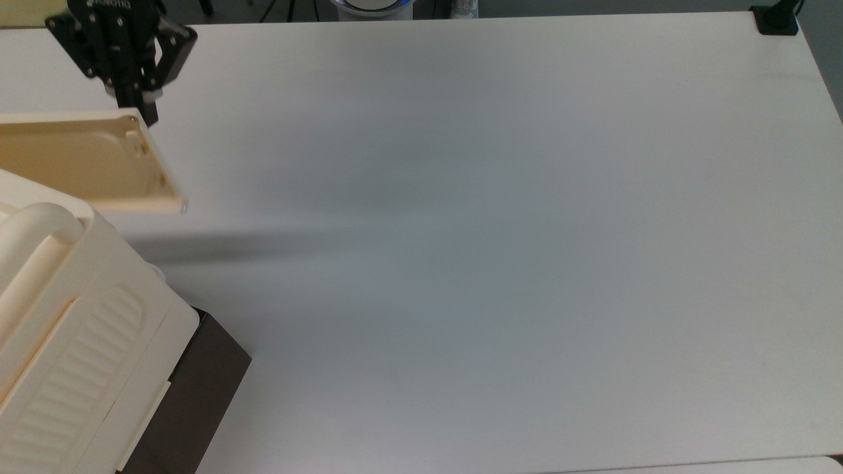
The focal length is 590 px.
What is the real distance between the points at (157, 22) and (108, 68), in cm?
7.0
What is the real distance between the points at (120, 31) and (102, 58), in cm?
3.8
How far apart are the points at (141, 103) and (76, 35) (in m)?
0.077
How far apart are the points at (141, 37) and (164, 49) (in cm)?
2.2
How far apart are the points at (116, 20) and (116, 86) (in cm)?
7.2
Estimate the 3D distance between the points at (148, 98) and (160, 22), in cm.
7.6
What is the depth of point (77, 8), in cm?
50.0
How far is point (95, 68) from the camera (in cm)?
53.0
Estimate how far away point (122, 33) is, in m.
0.496
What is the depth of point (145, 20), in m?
0.493
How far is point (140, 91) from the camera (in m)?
0.533
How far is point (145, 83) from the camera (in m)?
0.530
